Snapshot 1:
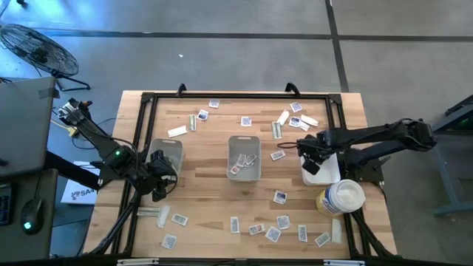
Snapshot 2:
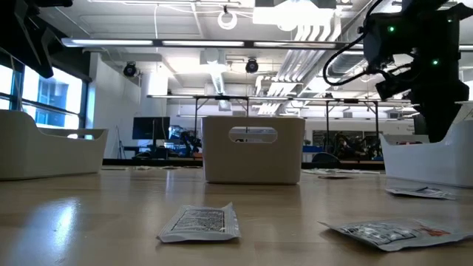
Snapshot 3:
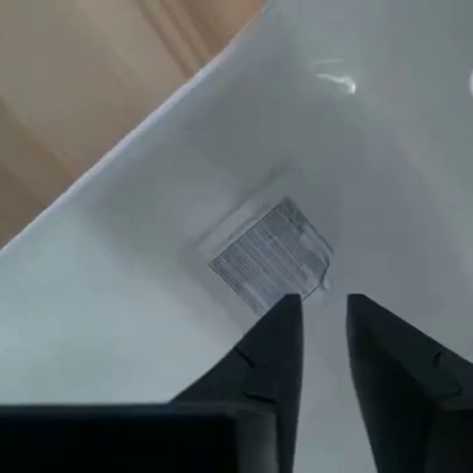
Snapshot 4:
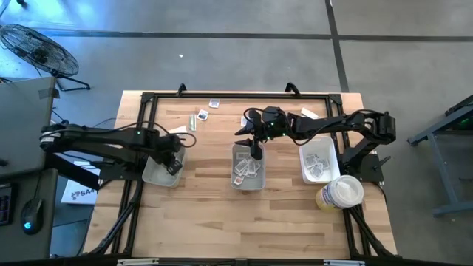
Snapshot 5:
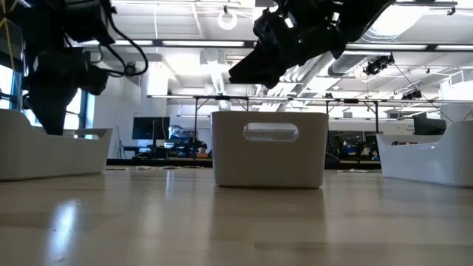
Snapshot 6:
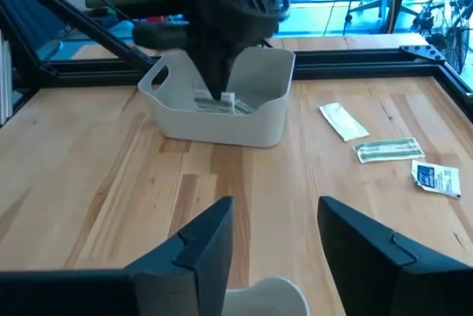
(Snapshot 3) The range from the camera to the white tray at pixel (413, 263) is 17.4cm.
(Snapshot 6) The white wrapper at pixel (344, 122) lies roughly 34.5cm from the fingertips.
